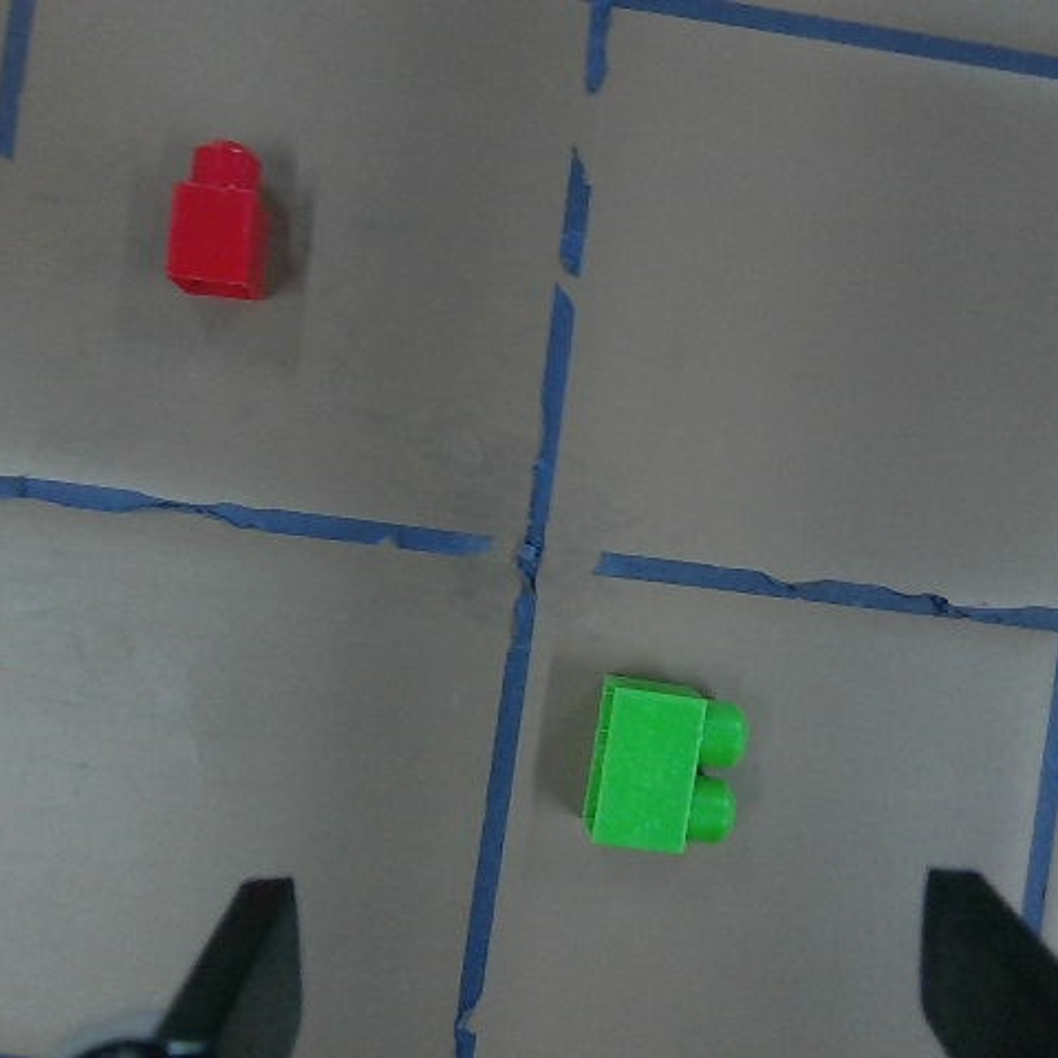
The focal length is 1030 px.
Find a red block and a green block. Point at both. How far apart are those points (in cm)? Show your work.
Red block: at (219, 241), depth ≈ 39.5 cm
Green block: at (649, 799), depth ≈ 40.5 cm
Difference across the image ≈ 27.4 cm
Depth difference = 40.5 - 39.5 = 1.0 cm
Distance = √(difference across the image² + depth difference²) = √(27.4² + 1.0²) = 27.4 cm
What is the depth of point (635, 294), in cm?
43.3
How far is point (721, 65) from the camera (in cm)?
43.3
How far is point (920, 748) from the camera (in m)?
0.44
